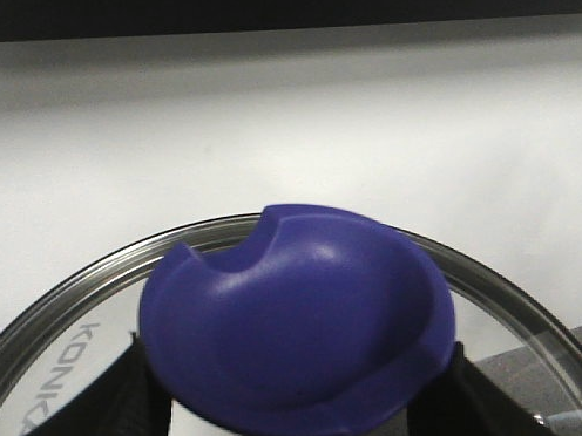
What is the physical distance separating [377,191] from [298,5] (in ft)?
0.550

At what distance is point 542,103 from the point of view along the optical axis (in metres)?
0.404

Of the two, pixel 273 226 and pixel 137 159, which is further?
pixel 137 159

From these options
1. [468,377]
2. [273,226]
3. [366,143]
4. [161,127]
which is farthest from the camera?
[366,143]

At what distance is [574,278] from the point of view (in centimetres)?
50.8

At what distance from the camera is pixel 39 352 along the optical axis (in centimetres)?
16.0

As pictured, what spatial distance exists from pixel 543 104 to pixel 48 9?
0.331 metres

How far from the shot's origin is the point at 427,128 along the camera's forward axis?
0.372 metres

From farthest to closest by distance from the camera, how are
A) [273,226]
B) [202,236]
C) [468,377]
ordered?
[202,236] → [273,226] → [468,377]

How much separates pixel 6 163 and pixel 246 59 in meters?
0.128

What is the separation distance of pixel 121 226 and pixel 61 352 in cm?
15.6

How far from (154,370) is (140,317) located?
0.45 inches

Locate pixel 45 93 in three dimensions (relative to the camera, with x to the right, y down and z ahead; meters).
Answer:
(-0.114, -0.058, 0.270)

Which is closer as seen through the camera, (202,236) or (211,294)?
(211,294)

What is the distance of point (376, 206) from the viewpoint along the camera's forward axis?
38.4 centimetres

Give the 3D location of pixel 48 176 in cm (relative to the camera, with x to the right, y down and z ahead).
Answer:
(-11.9, -2.1, 28.8)

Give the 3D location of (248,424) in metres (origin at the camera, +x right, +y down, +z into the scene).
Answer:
(-0.007, 0.032, 0.090)

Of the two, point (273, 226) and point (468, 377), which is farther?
point (273, 226)

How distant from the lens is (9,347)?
0.511 ft

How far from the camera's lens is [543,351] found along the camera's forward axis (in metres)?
0.168

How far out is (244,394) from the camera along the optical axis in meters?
0.100

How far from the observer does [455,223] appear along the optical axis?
0.420 metres

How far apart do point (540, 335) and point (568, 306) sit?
0.401 meters
